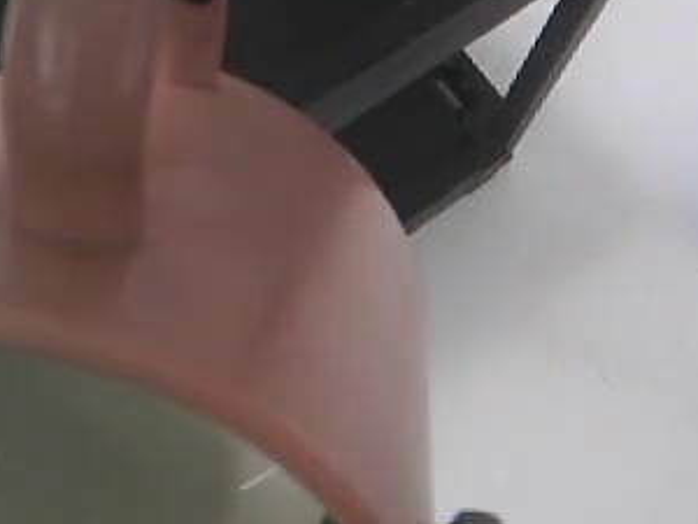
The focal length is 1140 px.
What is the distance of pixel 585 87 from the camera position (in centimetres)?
46.2

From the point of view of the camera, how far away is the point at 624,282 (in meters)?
0.428

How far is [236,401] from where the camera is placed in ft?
0.297

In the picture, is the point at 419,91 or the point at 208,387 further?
the point at 419,91

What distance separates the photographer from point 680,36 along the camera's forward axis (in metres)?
0.475

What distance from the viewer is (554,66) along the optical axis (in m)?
0.389

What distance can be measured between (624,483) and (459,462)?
2.35 inches

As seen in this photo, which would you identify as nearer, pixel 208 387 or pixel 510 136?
pixel 208 387

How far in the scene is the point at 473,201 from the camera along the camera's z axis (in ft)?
1.436

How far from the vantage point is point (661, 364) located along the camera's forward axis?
1.364ft

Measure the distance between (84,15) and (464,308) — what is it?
0.338 m

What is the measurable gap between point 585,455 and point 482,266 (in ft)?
0.261

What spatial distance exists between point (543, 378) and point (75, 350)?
338mm

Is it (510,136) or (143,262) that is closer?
(143,262)

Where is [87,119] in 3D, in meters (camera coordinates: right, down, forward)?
(-0.020, -0.011, 0.091)

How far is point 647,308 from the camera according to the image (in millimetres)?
425

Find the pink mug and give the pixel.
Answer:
[191,294]

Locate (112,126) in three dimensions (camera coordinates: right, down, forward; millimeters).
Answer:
(-18, -10, 92)
